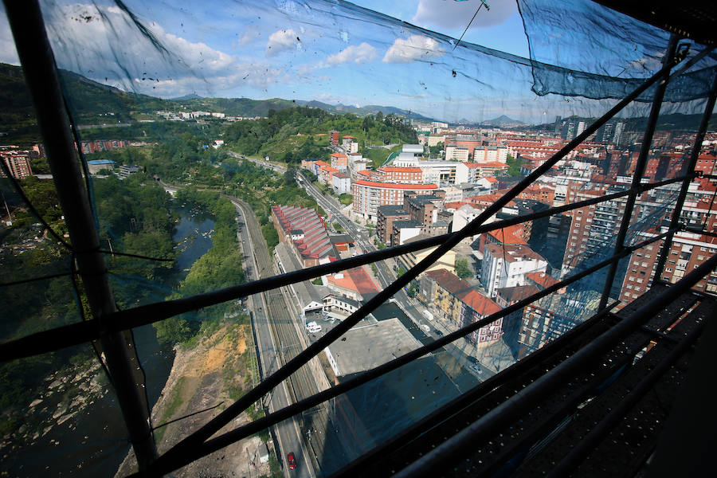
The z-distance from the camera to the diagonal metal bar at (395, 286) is 1.70 m.
